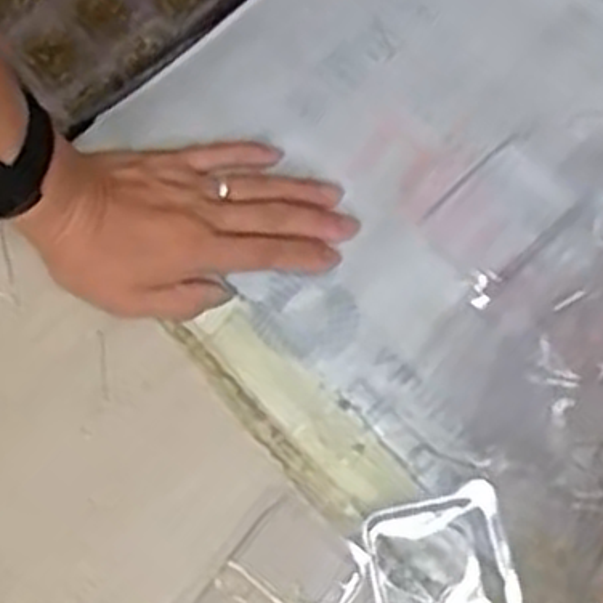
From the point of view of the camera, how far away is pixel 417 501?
580mm

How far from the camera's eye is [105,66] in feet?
3.55

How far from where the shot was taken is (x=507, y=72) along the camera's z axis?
25.34 inches

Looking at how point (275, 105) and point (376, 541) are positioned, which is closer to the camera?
point (376, 541)

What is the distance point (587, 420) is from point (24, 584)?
29.9cm

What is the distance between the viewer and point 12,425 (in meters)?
0.58

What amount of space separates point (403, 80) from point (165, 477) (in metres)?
0.26

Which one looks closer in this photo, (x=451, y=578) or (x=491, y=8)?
(x=451, y=578)

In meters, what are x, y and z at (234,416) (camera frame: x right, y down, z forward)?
(-0.035, 0.060, 0.590)

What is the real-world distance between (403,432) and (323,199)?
131 mm

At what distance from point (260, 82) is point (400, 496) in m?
0.24

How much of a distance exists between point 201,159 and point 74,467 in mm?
177

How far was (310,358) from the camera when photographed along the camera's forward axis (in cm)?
59.8

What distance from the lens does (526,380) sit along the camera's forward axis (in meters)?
0.60

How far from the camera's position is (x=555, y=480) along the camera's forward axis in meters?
0.59

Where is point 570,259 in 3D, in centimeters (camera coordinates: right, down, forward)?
(14.6, -2.3, 61.8)

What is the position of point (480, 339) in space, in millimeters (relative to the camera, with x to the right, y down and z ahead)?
(95, 20, 606)

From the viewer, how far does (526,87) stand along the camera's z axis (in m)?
0.64

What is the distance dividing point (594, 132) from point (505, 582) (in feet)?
0.82

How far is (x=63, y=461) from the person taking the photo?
22.78 inches
